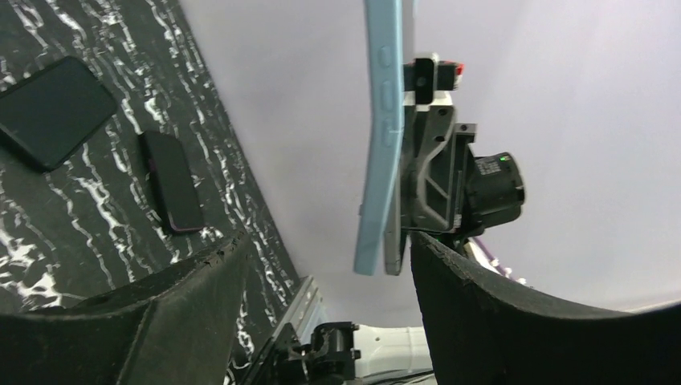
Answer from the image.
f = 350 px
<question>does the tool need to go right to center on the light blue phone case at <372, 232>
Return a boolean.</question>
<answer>True</answer>
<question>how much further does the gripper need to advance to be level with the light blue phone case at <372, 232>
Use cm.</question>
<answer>About 0.8 centimeters</answer>
